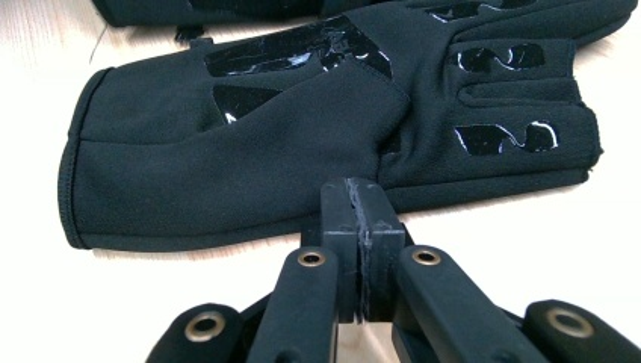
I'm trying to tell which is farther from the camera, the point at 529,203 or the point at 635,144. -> The point at 635,144
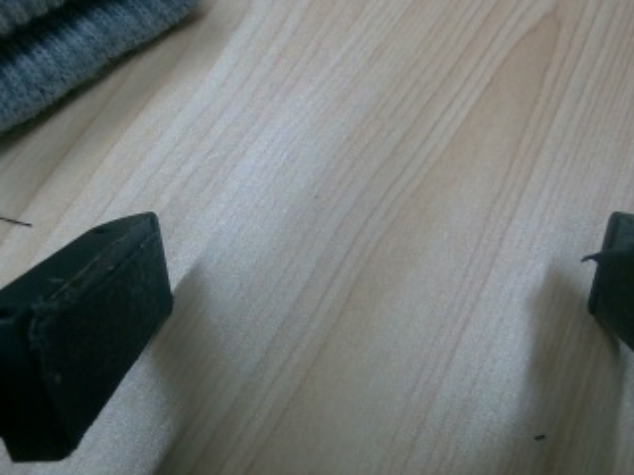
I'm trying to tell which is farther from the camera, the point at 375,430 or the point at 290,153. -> The point at 290,153
